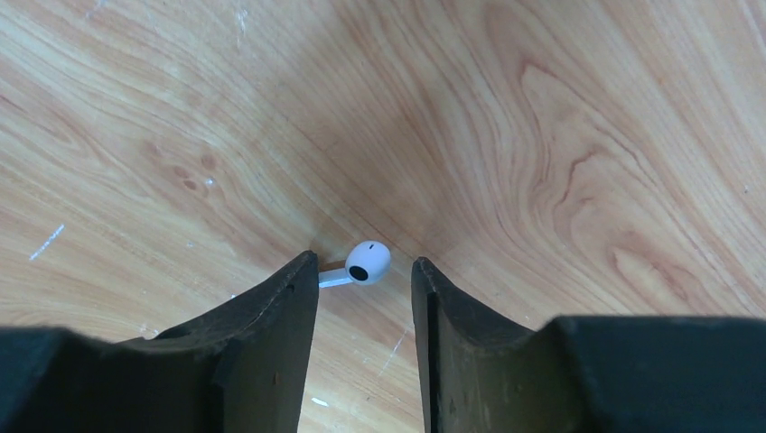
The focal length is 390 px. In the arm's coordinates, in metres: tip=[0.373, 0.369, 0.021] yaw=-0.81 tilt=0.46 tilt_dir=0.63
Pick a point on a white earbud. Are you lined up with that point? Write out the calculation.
White earbud: at (368, 262)
Going straight down, the gripper lands at: (363, 260)
Error right in the picture: about 0.002 m
Error up in the picture: about 0.001 m
Picture right, in the arm's axes = (cos(yaw), sin(yaw)) = (cos(-0.81), sin(-0.81)) = (0.689, -0.724)
Picture up, in the arm's axes = (-sin(yaw), cos(yaw)) = (0.724, 0.689)
Move = error right * picture right + error up * picture up = 0.002 * (0.689, -0.724) + 0.001 * (0.724, 0.689) = (0.002, -0.001) m
Goal = tip + move = (0.373, 0.369) + (0.002, -0.001) = (0.375, 0.368) m
Length of the move = sqrt(0.002^2 + (-0.001)^2) = 0.002 m
Lined up (within 0.02 m)? 0.002 < 0.02, so yes
